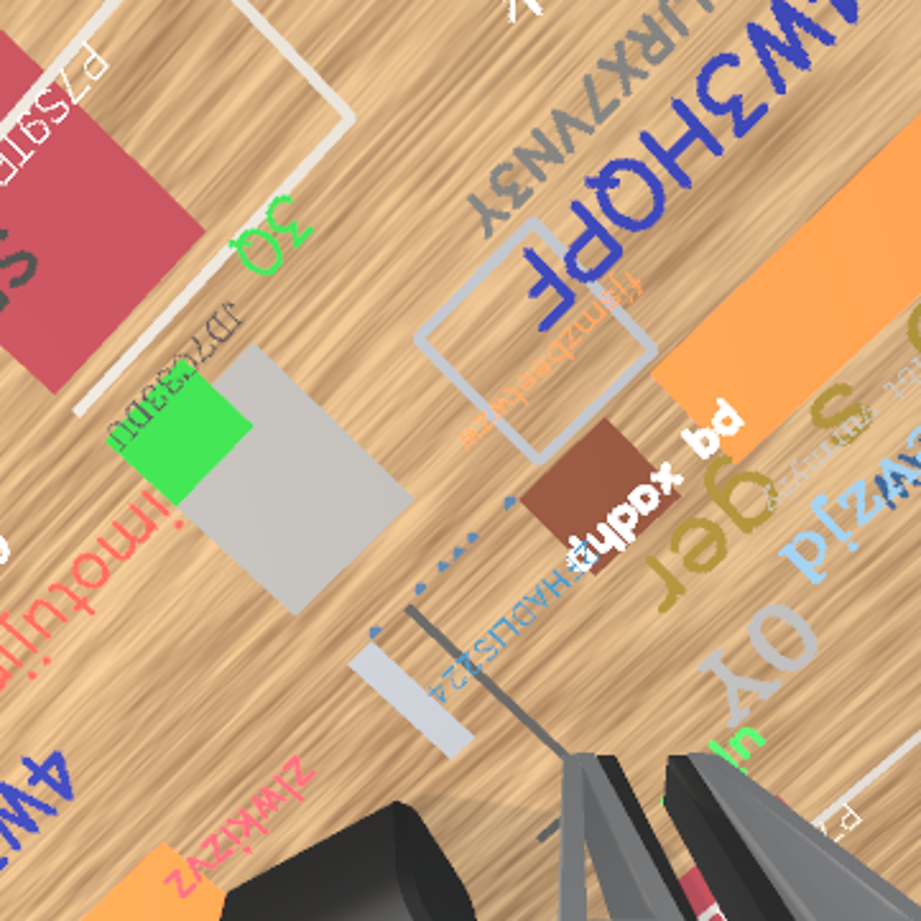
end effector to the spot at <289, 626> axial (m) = 0.06
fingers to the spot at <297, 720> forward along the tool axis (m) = 0.06
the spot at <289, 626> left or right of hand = left
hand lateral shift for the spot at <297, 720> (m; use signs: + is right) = -0.04
